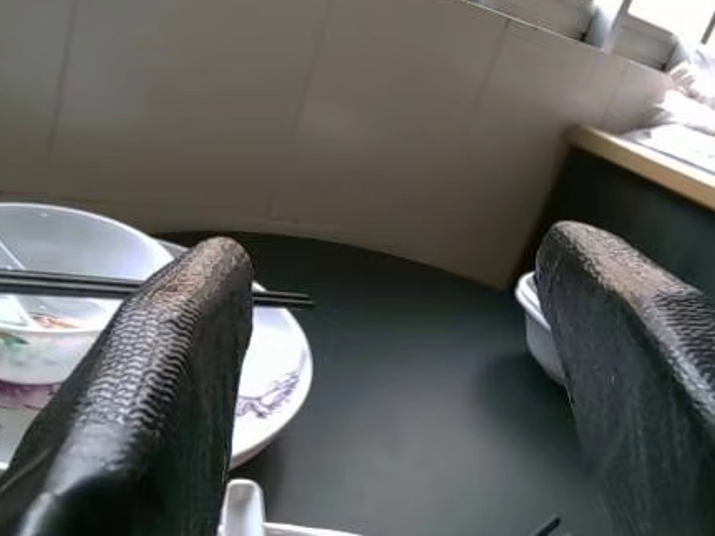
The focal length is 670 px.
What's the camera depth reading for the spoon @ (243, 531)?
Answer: about 21 centimetres
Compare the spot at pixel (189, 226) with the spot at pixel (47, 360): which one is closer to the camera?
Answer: the spot at pixel (47, 360)
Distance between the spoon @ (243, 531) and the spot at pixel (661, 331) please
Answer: about 17 centimetres
